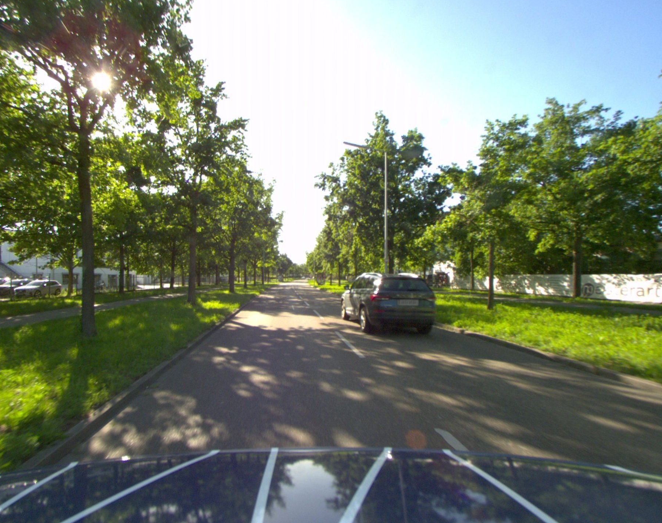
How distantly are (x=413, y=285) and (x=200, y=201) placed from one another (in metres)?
9.58

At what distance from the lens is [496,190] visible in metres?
14.7

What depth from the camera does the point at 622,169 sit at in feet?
48.6

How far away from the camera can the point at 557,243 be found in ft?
95.8

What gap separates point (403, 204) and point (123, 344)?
1865 cm

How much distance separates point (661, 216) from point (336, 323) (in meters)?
16.2

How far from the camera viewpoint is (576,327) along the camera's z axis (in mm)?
10149

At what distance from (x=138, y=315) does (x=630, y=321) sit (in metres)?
16.4

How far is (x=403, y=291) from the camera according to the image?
7.41 m

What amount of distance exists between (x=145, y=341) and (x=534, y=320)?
11815mm

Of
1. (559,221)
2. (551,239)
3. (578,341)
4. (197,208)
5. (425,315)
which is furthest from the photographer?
(551,239)

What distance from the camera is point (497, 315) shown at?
13457 mm

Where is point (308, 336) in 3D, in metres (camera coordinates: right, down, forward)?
(-0.72, 2.09, 9.19)

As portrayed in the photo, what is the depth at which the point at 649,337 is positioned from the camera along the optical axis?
9446 millimetres

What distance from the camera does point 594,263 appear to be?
96.6ft

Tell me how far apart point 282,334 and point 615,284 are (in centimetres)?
2369

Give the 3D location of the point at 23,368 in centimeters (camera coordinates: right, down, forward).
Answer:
(-524, 181, 478)

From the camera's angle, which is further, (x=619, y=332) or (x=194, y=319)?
(x=194, y=319)

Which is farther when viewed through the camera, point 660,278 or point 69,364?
point 660,278

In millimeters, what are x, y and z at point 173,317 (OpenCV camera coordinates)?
(-5974, 2098, 11602)

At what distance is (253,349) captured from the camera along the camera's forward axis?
759 centimetres

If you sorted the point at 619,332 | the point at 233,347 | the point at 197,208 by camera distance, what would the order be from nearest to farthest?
the point at 233,347 → the point at 619,332 → the point at 197,208
